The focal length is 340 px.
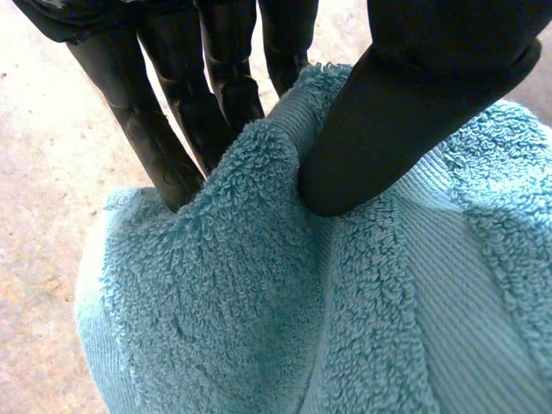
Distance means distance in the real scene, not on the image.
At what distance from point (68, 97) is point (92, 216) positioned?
9.59 inches

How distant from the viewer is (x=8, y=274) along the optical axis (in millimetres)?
563

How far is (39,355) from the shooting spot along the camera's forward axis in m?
0.56

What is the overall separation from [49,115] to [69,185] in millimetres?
143

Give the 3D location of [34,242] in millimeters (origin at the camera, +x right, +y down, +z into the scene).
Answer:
(-422, 58, 586)

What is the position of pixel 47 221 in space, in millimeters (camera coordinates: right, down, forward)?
(-409, 20, 600)

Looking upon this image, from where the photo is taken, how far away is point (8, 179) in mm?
589

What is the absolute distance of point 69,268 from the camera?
0.60 meters

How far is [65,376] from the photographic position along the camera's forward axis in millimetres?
565

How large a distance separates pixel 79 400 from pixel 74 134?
1.562ft

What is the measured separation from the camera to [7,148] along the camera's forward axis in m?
0.60

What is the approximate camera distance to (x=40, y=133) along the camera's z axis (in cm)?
62.4

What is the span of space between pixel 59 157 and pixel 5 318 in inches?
11.41

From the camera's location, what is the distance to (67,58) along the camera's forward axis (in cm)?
66.9

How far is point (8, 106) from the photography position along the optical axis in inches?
24.13

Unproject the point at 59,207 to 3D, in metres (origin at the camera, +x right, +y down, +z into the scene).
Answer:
(-0.395, -0.004, 0.611)
